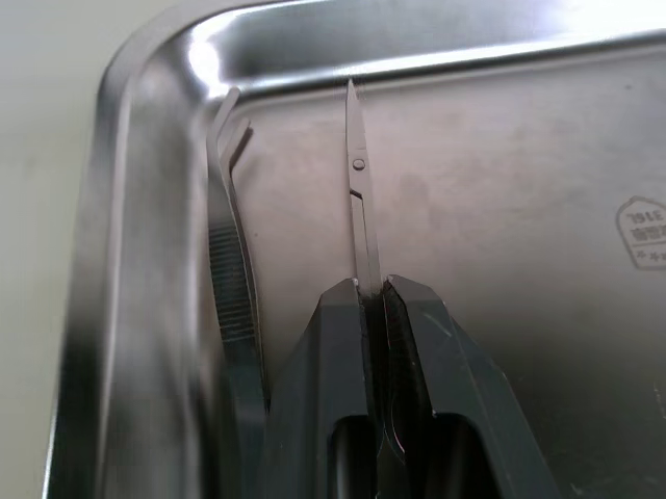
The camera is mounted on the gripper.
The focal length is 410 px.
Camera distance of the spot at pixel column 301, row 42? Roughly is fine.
134 mm
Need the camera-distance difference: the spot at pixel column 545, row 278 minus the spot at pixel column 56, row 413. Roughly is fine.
29 mm
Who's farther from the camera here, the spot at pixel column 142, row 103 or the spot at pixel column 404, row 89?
The spot at pixel column 404, row 89
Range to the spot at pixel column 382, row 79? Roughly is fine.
139 mm
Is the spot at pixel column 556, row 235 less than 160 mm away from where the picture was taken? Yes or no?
Yes
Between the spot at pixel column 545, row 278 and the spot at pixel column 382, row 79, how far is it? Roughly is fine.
82 mm
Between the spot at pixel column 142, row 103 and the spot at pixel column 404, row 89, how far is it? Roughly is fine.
83 mm
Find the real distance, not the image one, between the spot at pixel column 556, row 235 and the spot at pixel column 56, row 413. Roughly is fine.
128 mm
